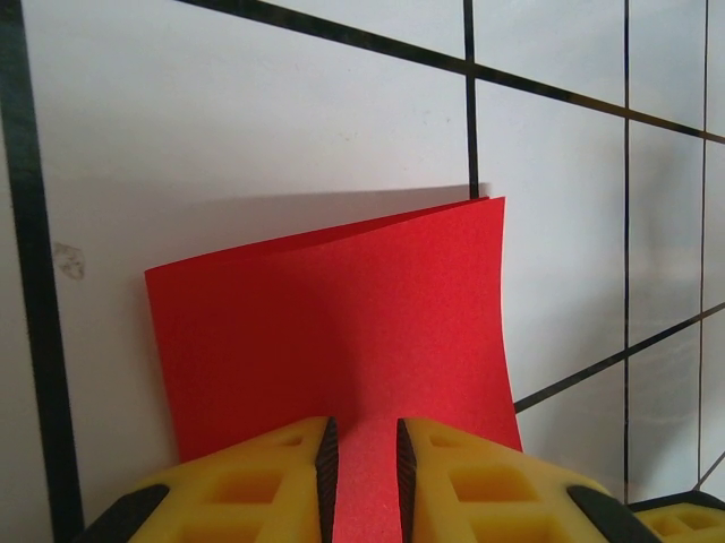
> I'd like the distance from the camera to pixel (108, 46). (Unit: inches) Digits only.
2.7
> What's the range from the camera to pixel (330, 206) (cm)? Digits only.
9.5
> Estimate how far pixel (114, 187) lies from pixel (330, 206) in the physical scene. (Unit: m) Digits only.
0.041
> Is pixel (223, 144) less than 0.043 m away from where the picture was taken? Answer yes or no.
no
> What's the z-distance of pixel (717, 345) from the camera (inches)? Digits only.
10.7
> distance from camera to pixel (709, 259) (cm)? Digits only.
25.6
